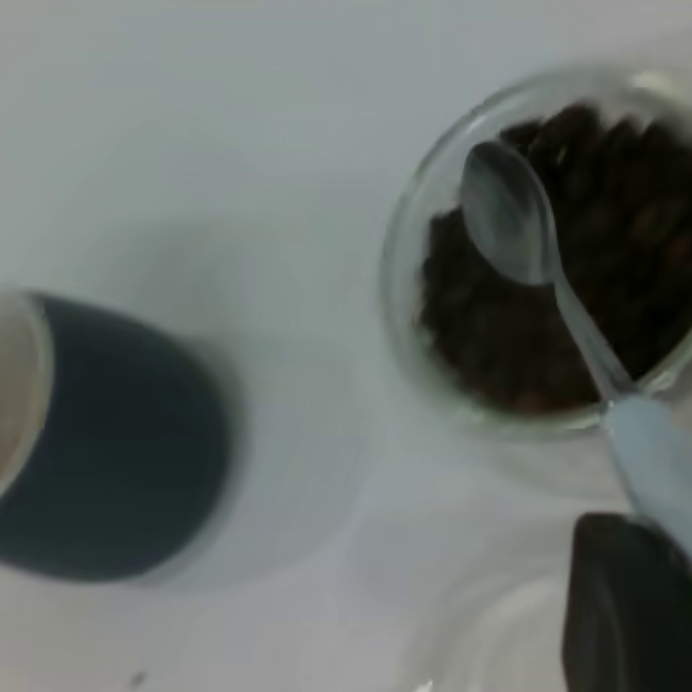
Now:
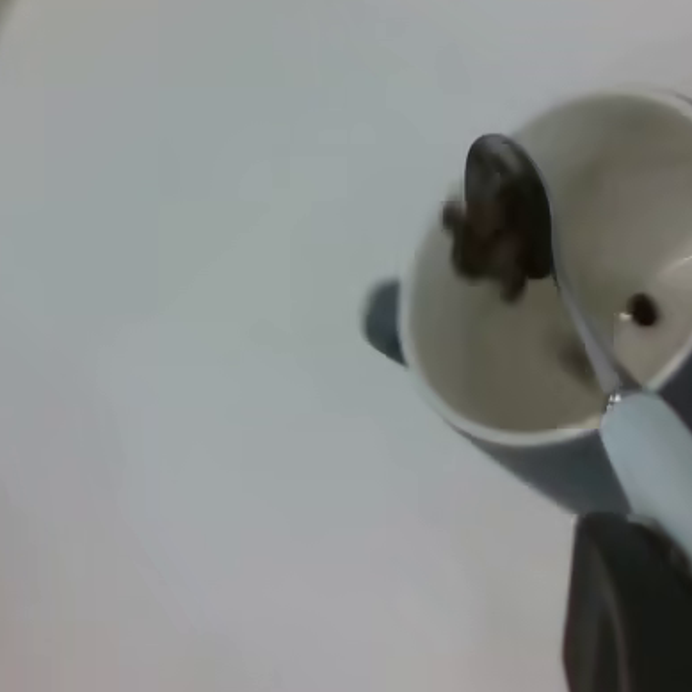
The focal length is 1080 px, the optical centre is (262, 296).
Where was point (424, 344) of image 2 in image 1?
out of view
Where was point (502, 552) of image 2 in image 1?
[27, 631]
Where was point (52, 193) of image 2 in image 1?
out of view
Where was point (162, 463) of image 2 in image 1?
out of view
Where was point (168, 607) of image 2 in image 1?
out of view
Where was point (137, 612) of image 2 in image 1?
out of view
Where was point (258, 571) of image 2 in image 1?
out of view
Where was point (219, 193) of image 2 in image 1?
out of view
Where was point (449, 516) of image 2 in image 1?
out of view
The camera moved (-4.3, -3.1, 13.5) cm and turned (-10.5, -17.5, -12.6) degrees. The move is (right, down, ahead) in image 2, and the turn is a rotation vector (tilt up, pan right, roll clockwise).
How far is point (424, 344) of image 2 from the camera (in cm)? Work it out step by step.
Match in image 1: out of view, so can't triangulate
Depth ≈ 23.7 cm
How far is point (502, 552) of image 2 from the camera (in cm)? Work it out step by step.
Match in image 1: (27, 631)
Lens distortion: small
With the camera's turn undone = (27, 631) rotated by (10.5, 17.5, 12.6) degrees = (319, 398)
Parallax in x = 319 - 502 = -183 px
Pixels from centre = 319 - 262 = 57 px
Depth = (focal length * move right - pixels from centre * move ahead) / parallax = (1080 * (-4.3) - 57 * 13.5) / (-183) = (-4644 - 769.5) / (-183) = -5413.5 / (-183) = 29.6 cm
